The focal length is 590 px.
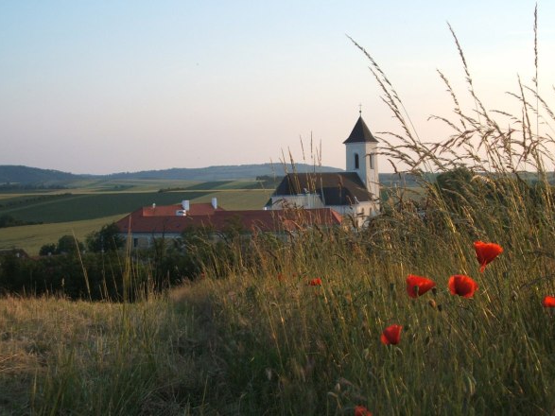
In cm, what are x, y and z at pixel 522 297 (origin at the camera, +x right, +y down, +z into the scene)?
(103, 38, 244)

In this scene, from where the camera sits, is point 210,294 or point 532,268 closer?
point 532,268

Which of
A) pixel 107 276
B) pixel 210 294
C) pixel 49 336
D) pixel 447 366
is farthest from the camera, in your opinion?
pixel 107 276

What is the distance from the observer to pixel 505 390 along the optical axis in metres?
1.98

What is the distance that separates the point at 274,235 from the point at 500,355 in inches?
131

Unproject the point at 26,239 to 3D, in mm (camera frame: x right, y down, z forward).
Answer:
(-14730, 1864, 34831)

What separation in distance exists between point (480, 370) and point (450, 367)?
0.13 m

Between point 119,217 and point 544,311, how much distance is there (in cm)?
5125

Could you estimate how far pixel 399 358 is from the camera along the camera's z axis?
2476mm

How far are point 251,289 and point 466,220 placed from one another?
2.06 meters

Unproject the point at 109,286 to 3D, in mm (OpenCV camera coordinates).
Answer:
(-4442, 2086, 15593)

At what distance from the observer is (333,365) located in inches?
112

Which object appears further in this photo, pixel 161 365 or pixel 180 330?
pixel 180 330

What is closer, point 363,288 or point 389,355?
point 389,355

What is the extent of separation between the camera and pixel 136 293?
417cm

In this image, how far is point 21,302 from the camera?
6445 millimetres

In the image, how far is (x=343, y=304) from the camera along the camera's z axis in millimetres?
3132

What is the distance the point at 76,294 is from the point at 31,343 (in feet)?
45.4

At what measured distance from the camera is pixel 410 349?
2043 millimetres

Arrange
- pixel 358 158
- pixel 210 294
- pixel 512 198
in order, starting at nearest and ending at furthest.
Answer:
pixel 512 198, pixel 210 294, pixel 358 158

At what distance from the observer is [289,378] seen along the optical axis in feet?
9.39

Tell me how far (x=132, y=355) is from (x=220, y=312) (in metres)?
1.32

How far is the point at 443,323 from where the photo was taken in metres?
2.46
